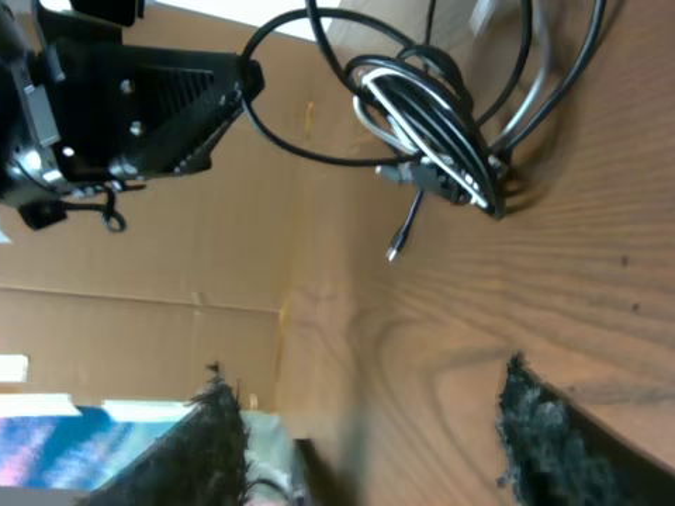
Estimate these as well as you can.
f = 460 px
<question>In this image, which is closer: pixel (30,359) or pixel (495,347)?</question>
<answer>pixel (495,347)</answer>
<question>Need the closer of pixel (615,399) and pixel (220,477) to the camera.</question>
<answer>pixel (220,477)</answer>
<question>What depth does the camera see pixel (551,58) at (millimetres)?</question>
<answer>219 millimetres</answer>
